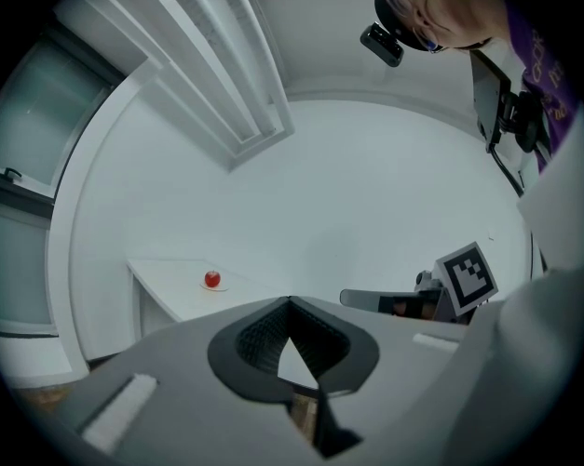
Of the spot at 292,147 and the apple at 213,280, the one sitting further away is the spot at 292,147.
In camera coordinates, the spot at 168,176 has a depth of 0.65 m.
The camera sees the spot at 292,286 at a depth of 0.88 m.
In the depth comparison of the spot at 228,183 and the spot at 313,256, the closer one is the spot at 313,256.
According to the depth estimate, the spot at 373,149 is 0.89 m from the camera.
